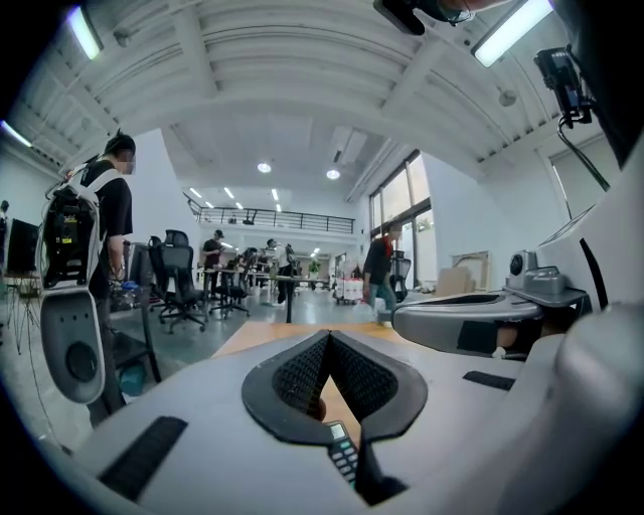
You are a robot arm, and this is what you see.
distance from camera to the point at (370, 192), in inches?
~241.5 inches
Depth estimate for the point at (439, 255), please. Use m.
~2.670 metres
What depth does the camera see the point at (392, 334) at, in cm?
~76.4 centimetres
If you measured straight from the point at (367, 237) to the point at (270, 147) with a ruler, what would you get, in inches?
~199.2 inches
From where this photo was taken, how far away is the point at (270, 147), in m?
~4.494 metres
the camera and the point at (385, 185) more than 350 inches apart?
no
